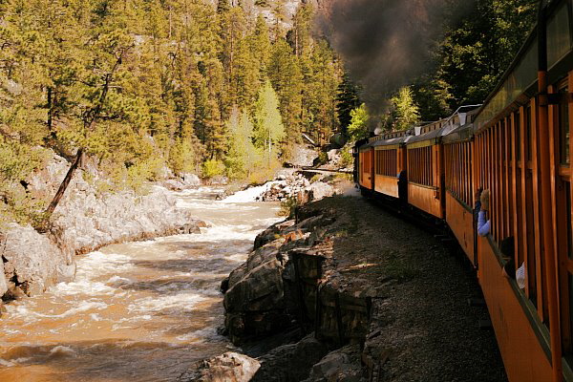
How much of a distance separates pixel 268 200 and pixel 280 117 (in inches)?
1067

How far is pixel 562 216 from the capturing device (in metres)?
2.31

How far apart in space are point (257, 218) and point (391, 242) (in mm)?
22868

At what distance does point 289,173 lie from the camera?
6066 centimetres

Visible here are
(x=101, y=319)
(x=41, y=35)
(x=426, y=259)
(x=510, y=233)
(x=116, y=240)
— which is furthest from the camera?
(x=116, y=240)

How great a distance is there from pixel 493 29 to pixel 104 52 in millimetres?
18273

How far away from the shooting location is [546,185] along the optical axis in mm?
2477

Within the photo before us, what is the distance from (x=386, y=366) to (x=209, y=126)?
2884 inches

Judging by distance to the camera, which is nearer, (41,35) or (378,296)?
(378,296)

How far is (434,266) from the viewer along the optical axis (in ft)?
35.0

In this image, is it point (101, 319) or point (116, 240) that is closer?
point (101, 319)

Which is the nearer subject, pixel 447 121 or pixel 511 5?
pixel 447 121

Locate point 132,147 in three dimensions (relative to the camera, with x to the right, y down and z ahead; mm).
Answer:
(-8650, -2437, 31656)

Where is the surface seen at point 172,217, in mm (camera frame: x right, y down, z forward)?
(-6350, 1461, 31406)

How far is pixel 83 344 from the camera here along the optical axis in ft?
46.1

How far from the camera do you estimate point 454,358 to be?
651 cm

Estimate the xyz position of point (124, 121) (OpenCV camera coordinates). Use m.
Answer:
(-7.42, -3.17, 25.86)

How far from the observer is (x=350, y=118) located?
70.4 m

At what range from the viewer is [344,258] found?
12430 millimetres

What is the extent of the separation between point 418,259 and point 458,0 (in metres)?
21.5

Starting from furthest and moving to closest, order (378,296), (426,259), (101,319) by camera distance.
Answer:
(101,319)
(426,259)
(378,296)

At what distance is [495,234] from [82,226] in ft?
81.6

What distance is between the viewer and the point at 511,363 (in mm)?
4195
